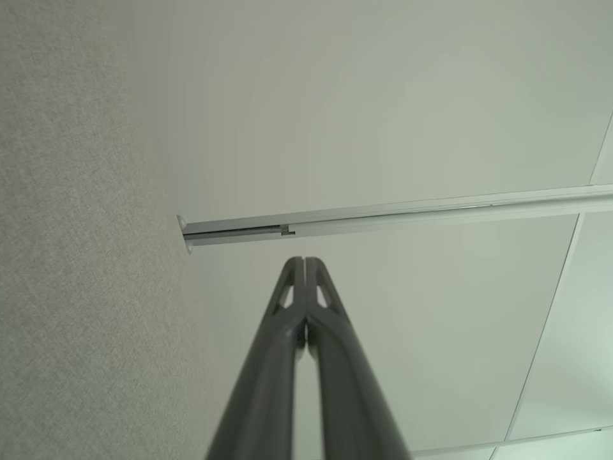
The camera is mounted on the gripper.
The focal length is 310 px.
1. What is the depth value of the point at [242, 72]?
0.642 metres
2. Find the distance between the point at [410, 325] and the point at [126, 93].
0.906 metres
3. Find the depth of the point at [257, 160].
0.717 metres
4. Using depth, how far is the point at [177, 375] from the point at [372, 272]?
0.625 metres
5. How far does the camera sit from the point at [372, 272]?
0.857 metres
